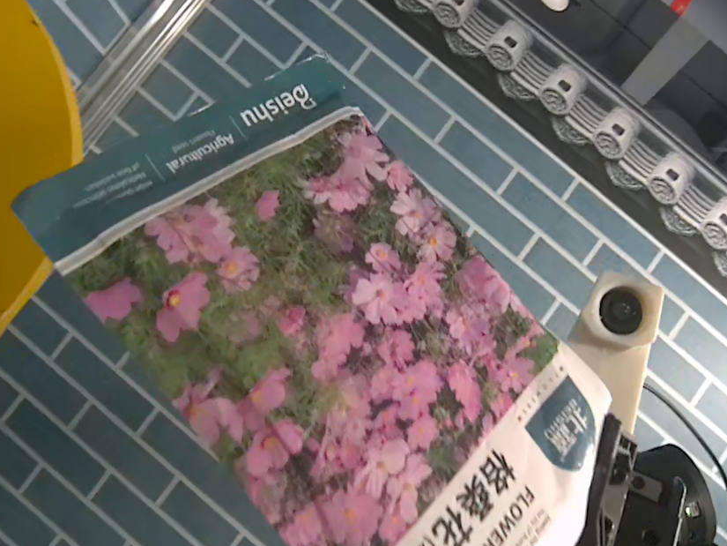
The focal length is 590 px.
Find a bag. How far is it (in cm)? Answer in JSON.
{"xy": [344, 348], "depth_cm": 15.6}
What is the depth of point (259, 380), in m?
0.15
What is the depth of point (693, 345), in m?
0.68
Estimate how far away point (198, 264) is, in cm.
15.5
